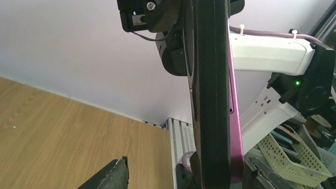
From the hand's current position, the purple strip at [235, 122] is to the right.
The vertical component of the phone case at [206, 93]'s offset from the gripper axis, in the wrist image, is 0.03 metres up.
In the gripper's own frame, the purple strip at [235, 122]'s up/down displacement from the approach line is 0.02 metres up.
Ignoring sideways offset, the phone case at [206, 93] is ahead of the fingertips along the gripper's pointing direction by 0.01 metres.
